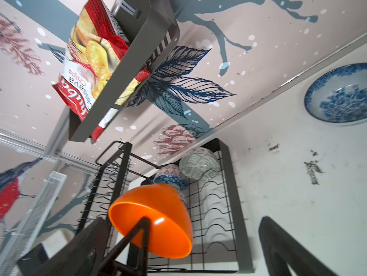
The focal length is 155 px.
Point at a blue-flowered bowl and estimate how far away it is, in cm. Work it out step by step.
Position in the image: (352, 95)
Edges: (347, 65), (358, 121)
Apparent size = √((358 - 347)² + (121 - 65)²) = 57 px
Real size ≈ 10.3 cm
Depth = focal length × real size / apparent size = 155 × 10.3 / 57 = 28.0 cm
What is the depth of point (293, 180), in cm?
32.7
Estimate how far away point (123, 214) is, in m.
0.223
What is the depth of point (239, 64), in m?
0.437
